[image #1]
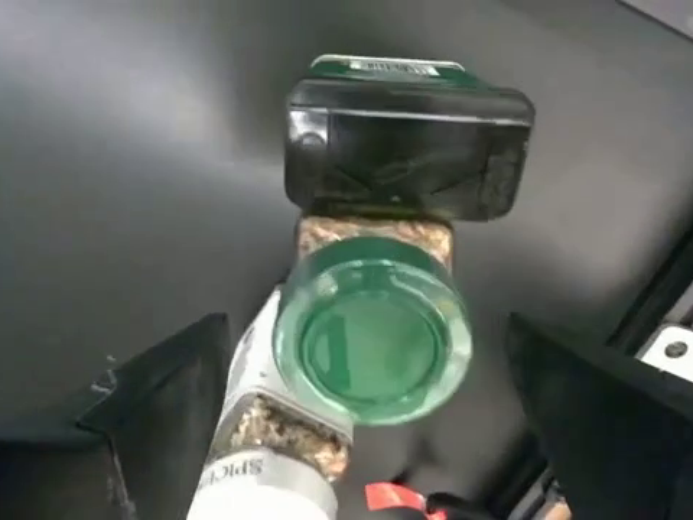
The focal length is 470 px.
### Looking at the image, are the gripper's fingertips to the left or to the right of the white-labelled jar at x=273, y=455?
right

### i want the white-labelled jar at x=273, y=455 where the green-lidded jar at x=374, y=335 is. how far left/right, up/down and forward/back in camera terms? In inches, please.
1.0 inches to the right, 1.6 inches up, 1.5 inches back

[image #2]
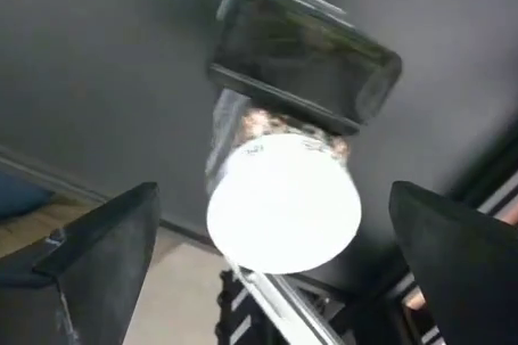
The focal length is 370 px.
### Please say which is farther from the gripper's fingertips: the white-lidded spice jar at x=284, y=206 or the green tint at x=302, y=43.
the green tint

